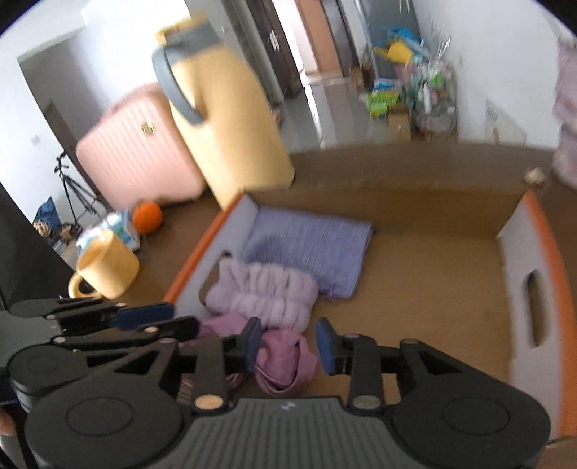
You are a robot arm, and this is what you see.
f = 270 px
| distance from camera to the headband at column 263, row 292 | 23.8 cm |
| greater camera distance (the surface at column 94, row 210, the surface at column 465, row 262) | the surface at column 94, row 210 |
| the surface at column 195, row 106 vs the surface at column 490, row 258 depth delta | 5.2 cm |
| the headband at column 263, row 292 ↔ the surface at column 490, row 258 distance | 23.9 cm |
